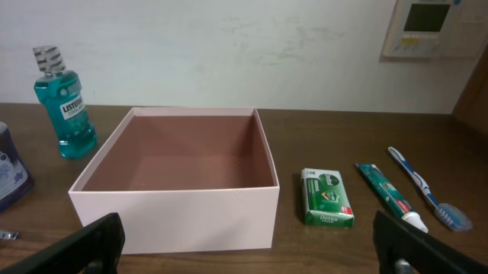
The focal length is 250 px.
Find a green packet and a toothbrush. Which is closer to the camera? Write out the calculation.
Green packet: pixel (328, 199), depth ≈ 31.2 cm
Toothbrush: pixel (422, 189), depth ≈ 36.3 cm
Depths: 31.2 < 36.3
Closer: green packet
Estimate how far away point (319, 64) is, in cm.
57.5
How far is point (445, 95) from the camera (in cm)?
61.4
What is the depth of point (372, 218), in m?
0.323
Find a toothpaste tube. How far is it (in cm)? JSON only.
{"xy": [387, 195], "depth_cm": 33.7}
